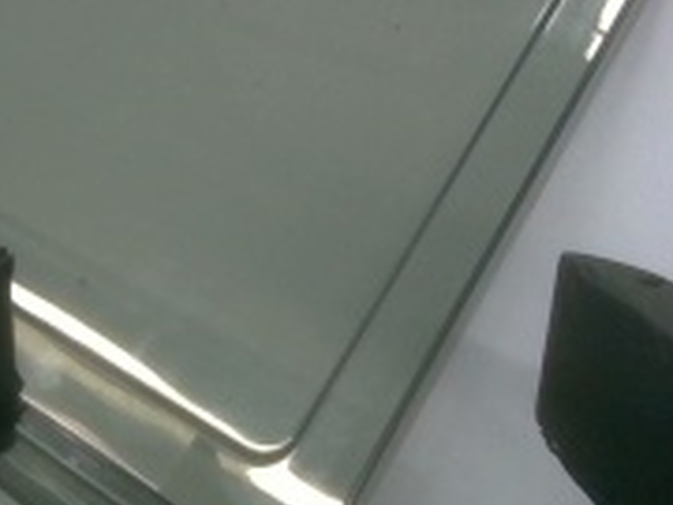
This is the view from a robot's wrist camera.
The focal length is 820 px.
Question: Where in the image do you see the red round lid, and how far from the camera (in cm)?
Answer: Red round lid not visible

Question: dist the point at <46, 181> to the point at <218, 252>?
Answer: Roughly 4.5 cm

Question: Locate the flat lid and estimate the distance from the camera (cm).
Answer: <162, 114>, 17.1 cm

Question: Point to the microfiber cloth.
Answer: No microfiber cloth visible

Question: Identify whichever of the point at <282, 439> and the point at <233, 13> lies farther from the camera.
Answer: The point at <233, 13>

